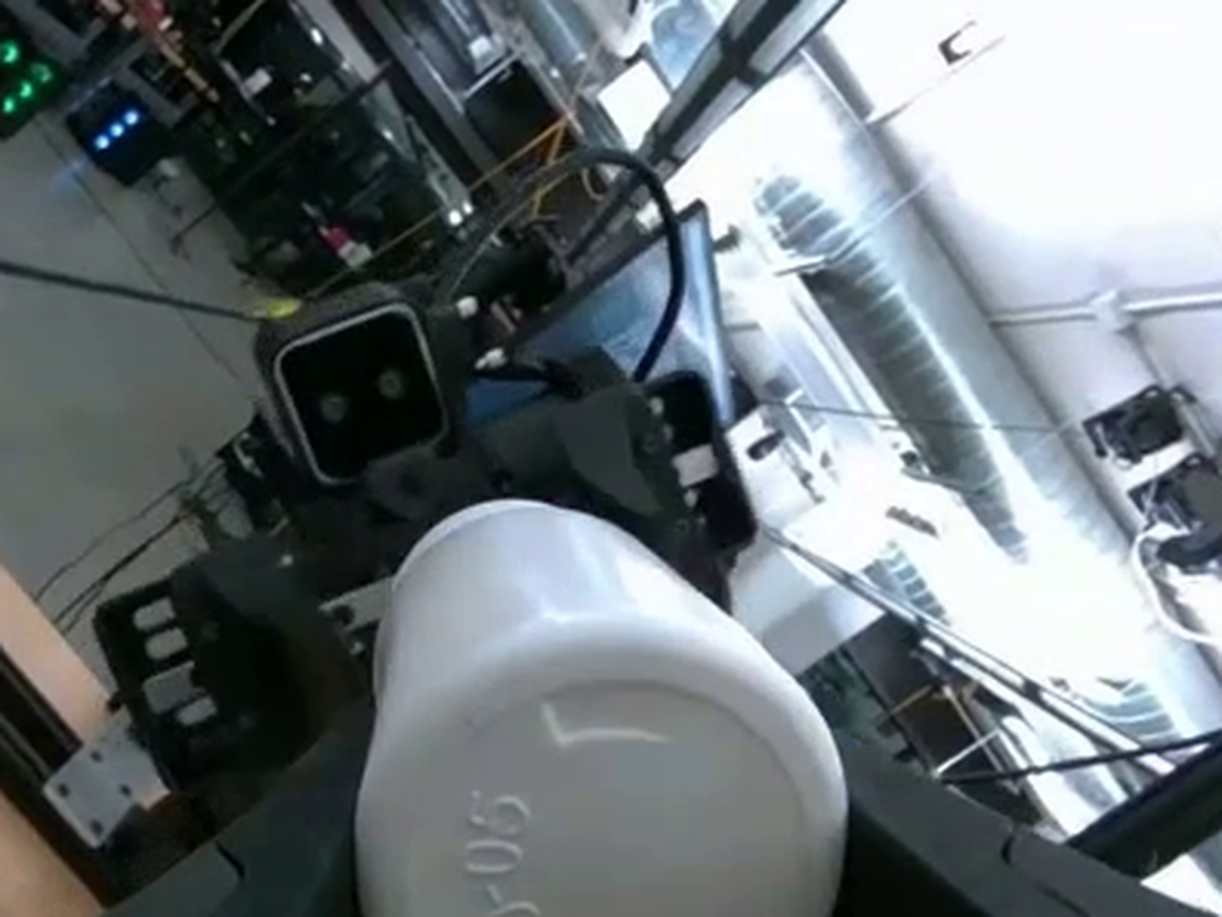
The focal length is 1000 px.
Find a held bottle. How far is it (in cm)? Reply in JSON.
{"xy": [597, 810], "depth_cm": 7.7}
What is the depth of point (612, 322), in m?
1.112
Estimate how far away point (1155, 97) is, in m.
2.915
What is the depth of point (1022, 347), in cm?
406.4
